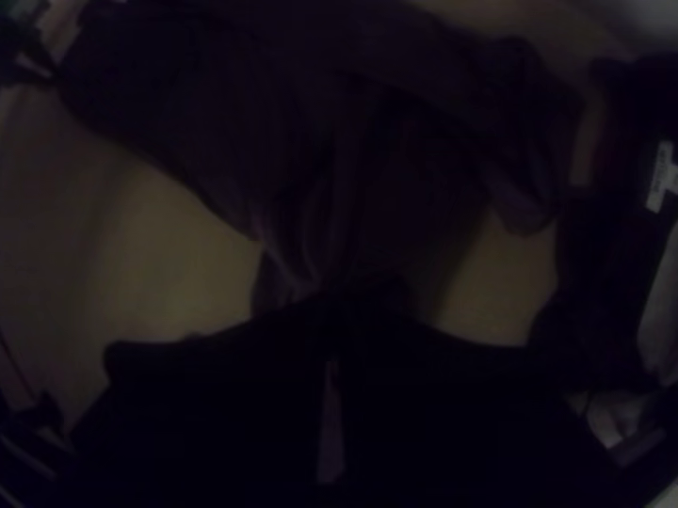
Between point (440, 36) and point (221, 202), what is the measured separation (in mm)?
226

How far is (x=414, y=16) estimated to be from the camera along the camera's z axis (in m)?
0.22

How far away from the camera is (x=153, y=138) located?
0.778 feet

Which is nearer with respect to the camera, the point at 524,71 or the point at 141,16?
the point at 524,71

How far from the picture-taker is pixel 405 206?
184 millimetres

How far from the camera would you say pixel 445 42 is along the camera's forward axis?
21.7 centimetres

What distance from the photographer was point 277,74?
0.653 feet

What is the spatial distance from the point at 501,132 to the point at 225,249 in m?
0.21

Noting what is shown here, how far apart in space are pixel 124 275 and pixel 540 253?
13.18 inches

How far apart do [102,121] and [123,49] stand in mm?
93

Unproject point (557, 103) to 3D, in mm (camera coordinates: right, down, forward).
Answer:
(185, -119, 203)

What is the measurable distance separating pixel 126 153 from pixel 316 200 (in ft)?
0.70

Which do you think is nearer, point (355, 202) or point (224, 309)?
point (355, 202)

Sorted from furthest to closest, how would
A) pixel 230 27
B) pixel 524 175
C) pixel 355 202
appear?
pixel 230 27
pixel 524 175
pixel 355 202

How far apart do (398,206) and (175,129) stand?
0.652 ft

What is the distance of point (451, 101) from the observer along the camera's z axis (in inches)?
7.33

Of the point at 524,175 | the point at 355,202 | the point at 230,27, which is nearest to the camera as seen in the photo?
the point at 355,202

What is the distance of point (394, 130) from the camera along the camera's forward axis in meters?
0.17

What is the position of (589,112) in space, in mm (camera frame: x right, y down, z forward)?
(227, -118, 205)

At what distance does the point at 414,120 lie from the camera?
17.0cm

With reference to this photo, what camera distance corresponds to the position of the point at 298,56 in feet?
0.66

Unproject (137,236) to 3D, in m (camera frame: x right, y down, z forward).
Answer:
(-0.170, -0.010, 0.237)

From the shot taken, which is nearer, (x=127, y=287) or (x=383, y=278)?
(x=383, y=278)
